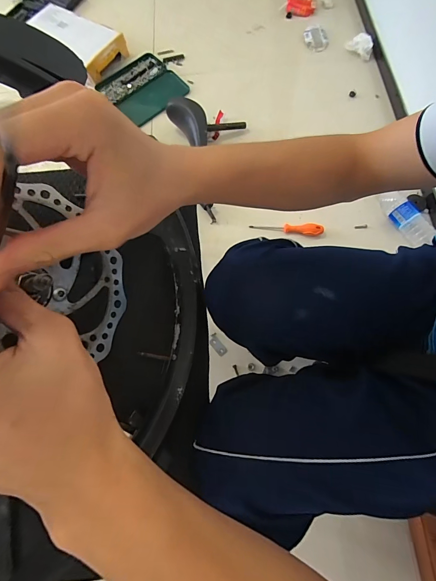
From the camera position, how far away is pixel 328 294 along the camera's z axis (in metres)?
0.33

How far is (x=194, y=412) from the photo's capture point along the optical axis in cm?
36.6

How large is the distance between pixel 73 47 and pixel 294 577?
1555 millimetres

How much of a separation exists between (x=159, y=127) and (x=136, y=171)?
964mm

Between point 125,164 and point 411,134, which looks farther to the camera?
point 411,134

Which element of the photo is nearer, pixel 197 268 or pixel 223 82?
pixel 197 268

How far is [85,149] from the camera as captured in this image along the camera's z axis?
0.14 m

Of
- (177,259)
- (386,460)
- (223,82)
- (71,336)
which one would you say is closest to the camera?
(71,336)

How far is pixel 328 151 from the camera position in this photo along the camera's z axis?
28.4 centimetres

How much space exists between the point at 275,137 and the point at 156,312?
32.78 inches

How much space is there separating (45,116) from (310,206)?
0.26m

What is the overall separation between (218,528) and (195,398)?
7.33 inches

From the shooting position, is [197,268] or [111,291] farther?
[197,268]

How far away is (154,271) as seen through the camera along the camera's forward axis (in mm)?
399

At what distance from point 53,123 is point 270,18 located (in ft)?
4.53

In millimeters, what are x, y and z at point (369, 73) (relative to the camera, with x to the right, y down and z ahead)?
(513, -743, 970)

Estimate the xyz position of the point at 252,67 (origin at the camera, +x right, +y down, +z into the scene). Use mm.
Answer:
(118, -781, 1006)

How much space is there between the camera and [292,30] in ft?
3.47

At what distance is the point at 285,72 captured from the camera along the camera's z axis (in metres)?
0.99

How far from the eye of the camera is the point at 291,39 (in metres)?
1.04

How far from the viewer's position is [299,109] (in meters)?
0.98

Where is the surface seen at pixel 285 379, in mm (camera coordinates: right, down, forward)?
(81, 101, 393)

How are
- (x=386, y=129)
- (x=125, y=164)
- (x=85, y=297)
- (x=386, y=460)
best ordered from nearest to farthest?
1. (x=125, y=164)
2. (x=85, y=297)
3. (x=386, y=129)
4. (x=386, y=460)
